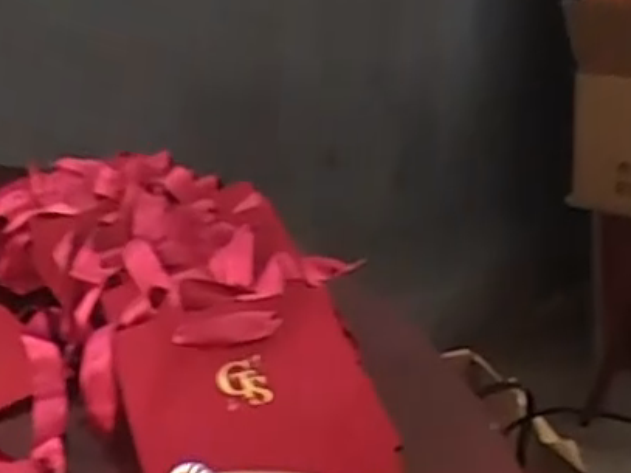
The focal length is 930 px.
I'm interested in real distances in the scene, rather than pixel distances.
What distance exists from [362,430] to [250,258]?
0.139m

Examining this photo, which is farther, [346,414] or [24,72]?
[24,72]

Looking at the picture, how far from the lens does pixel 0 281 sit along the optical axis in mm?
766

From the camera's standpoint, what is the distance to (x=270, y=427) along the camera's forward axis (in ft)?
1.778

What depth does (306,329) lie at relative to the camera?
1.864 feet

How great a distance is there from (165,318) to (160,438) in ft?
0.244

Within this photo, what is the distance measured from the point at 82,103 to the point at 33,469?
24.96 inches

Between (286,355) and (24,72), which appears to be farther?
(24,72)

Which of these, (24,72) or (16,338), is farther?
(24,72)

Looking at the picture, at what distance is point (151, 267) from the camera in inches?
24.08

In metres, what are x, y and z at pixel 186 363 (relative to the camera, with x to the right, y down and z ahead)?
(-0.076, 0.075, 0.544)

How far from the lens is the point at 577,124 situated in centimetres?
192.9

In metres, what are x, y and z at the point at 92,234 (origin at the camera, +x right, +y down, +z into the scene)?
(-0.159, -0.001, 0.654)

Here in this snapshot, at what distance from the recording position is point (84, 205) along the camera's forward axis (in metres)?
0.696

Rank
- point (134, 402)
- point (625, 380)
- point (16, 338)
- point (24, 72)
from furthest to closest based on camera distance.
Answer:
point (625, 380)
point (24, 72)
point (16, 338)
point (134, 402)

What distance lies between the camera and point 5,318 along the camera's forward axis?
0.698 meters

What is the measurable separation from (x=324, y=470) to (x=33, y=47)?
0.574 metres

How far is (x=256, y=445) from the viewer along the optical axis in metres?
0.541

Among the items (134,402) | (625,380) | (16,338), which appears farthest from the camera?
(625,380)

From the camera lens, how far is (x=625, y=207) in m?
1.713

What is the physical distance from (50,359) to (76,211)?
0.381ft

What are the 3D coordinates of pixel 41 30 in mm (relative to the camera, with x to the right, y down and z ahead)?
(-264, -198, 889)

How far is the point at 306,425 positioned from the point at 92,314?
0.574 ft
